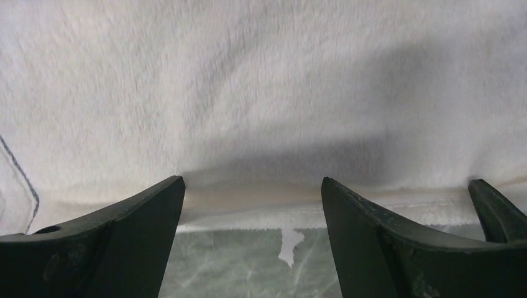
1. Is the towel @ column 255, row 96 positioned less than 0.085 metres from the arm's fingertips?
a: Yes b: No
a
